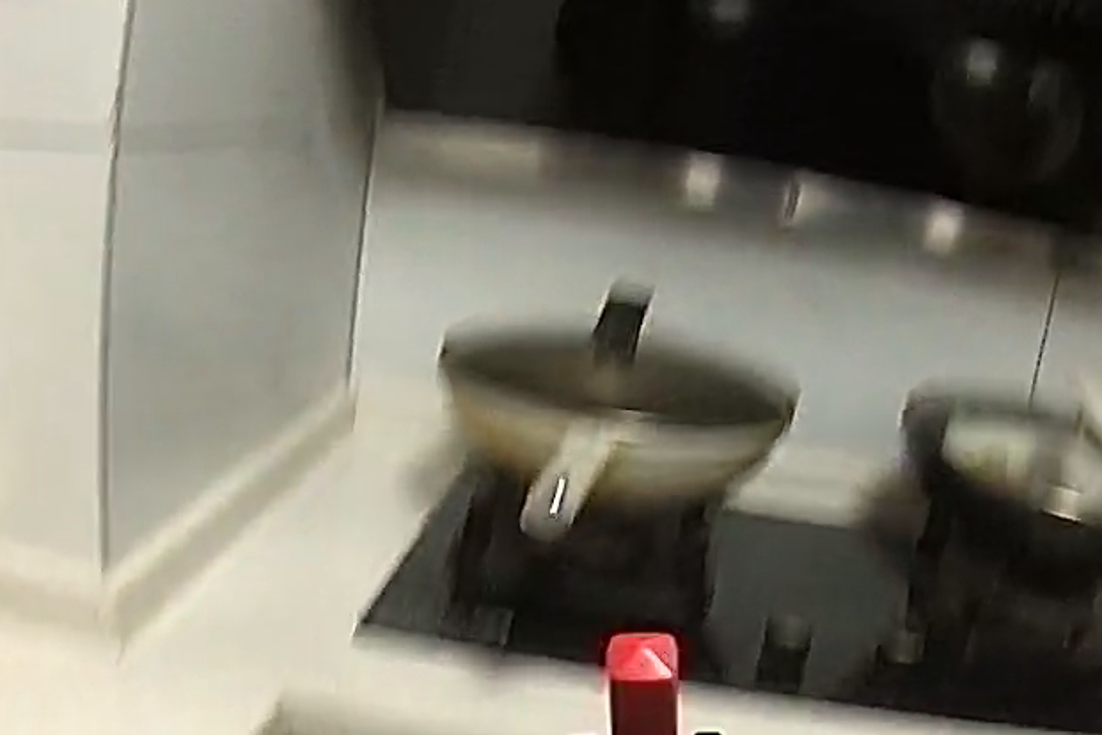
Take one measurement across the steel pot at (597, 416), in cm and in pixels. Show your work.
True span ~ 17.1 cm
Opposite edges: (598, 316), (653, 507)
Span in the image = sqrt((653 - 598)**2 + (507 - 316)**2) = 199 px
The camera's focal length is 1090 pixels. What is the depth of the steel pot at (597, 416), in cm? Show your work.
Depth = focal length * true span / span in the image = 1090 * 17.1 / 199 = 93.7 cm
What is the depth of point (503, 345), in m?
0.974
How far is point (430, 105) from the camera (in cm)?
107.1
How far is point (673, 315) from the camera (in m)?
1.213
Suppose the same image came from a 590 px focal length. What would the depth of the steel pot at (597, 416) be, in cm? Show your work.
Depth = focal length * true span / span in the image = 590 * 17.1 / 199 = 50.7 cm
